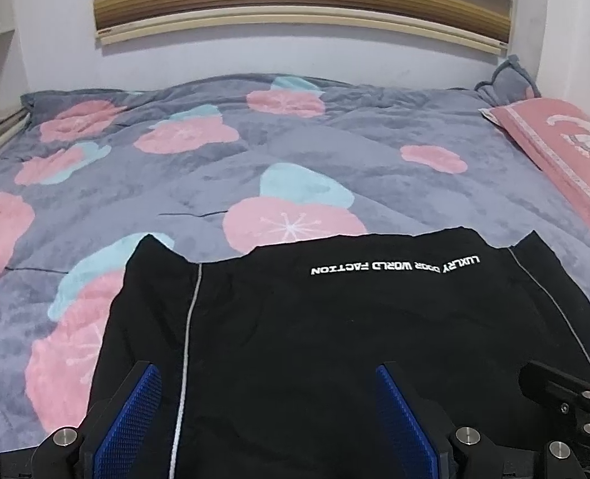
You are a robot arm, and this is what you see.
(1) how far between the bed located at (177, 182) and the black garment located at (333, 366)
(in centimeters) Number only.
Solution: 47.8
(2) What distance is the black garment located at (333, 366) from the camera at? (in centimeters) Number only.
Solution: 23.3
(3) Estimate depth: the spot at pixel (126, 316). (in centimeters) Number only.
Solution: 26.4
(4) Which one's nearer, the spot at pixel (470, 419) or the bed located at (177, 182)?
Solution: spot at pixel (470, 419)
(5) which is deeper the spot at pixel (181, 47) or the spot at pixel (219, 311)
Solution: spot at pixel (181, 47)
(6) farther from camera: the spot at pixel (263, 424) than the spot at pixel (299, 314)?
Solution: No
(7) I'd like the distance from the camera to the spot at pixel (88, 138). (in centimeters) Number only.
Solution: 80.0
